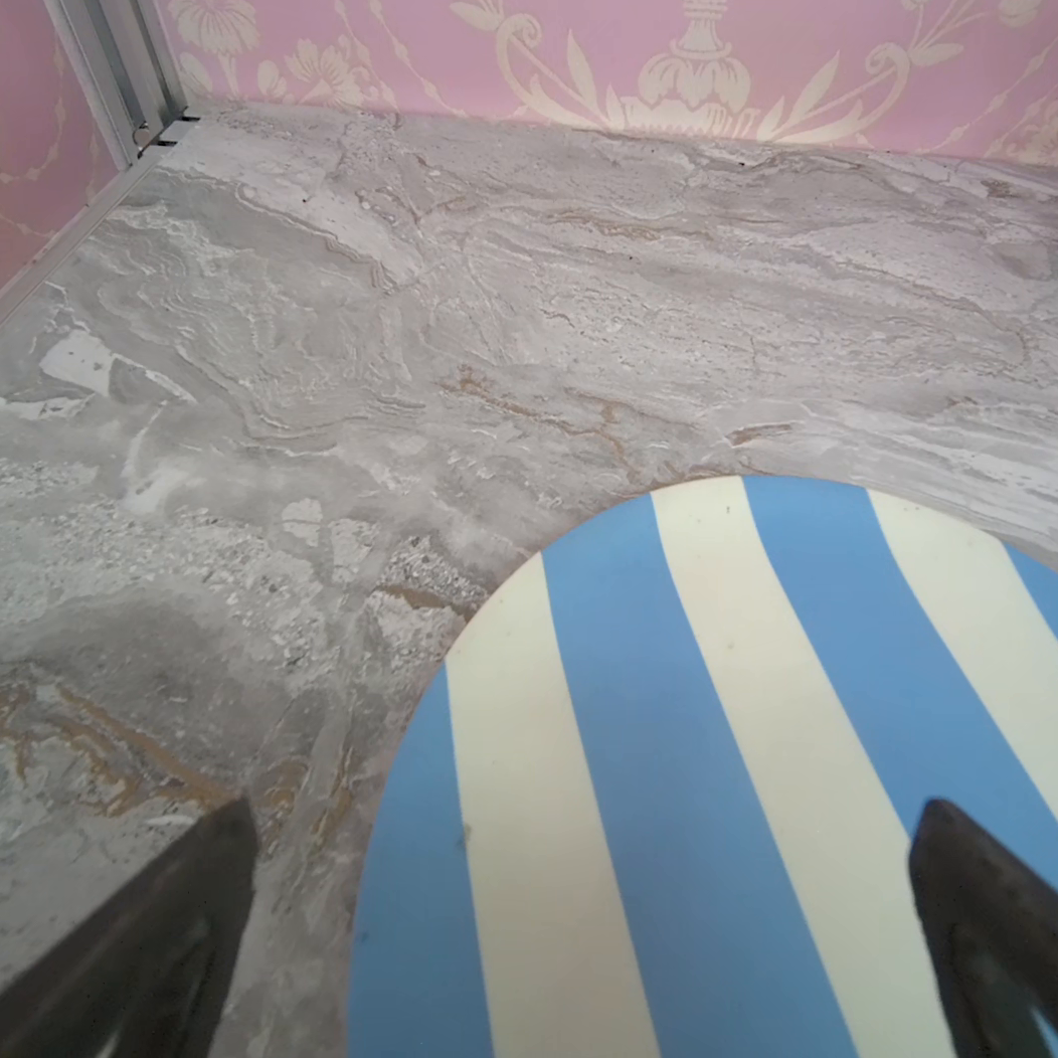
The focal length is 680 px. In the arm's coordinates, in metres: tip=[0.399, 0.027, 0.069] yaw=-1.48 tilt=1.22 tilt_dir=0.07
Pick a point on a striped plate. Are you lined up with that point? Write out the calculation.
Striped plate: at (773, 658)
Going straight down, the gripper lands at: (559, 931)
Gap right in the picture ≈ 0.054 m
Gap up in the picture ≈ 0.056 m
Picture right, in the arm's axes = (cos(yaw), sin(yaw)) = (cos(-1.48), sin(-1.48)) = (0.091, -0.996)
Picture up, in the arm's axes = (-sin(yaw), cos(yaw)) = (0.996, 0.091)
Move = gap right × picture right + gap up × picture up = 0.054 × (0.091, -0.996) + 0.056 × (0.996, 0.091) = (0.061, -0.049) m
New position = tip + move = (0.399, 0.027) + (0.061, -0.049) = (0.460, -0.022) m
Length of the move = √(0.061² + (-0.049)²) = 0.078 m
Lined up (within 0.02 m)? 0.078 ≥ 0.02, so no
